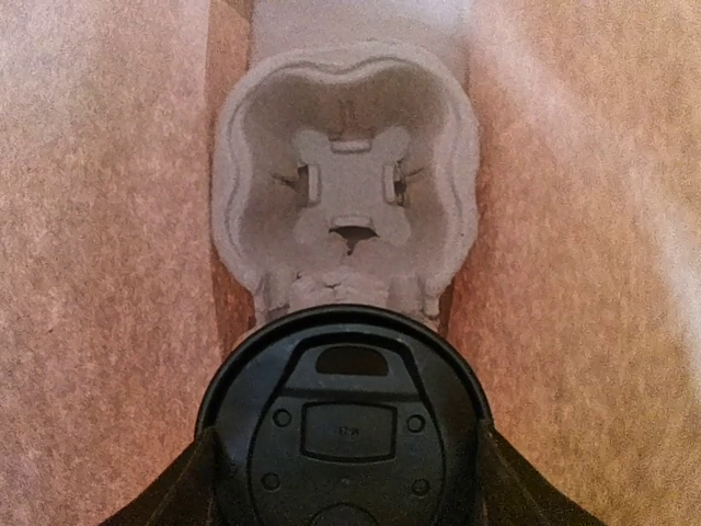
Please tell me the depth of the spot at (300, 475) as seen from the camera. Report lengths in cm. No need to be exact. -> Maybe 8 cm.
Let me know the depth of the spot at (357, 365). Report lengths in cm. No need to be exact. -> Close to 9 cm.
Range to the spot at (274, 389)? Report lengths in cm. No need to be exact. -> Roughly 9 cm.
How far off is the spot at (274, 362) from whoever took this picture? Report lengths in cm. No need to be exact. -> About 9 cm.
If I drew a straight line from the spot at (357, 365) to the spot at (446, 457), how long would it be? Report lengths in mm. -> It comes to 32 mm.
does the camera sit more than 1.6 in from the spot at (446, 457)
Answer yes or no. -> Yes.
